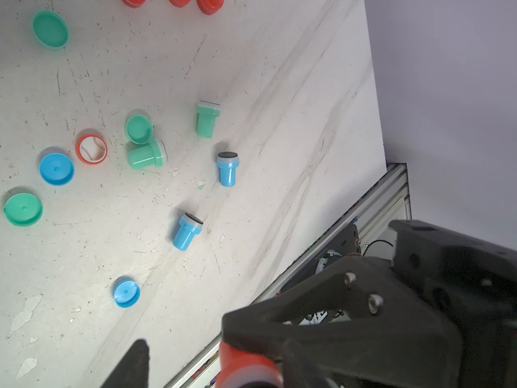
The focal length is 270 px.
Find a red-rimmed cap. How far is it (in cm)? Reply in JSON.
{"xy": [91, 145], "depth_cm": 24.8}
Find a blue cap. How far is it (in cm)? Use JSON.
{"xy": [56, 167], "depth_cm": 23.9}
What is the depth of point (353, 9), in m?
0.446
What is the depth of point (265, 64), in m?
0.358
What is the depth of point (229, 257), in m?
0.361
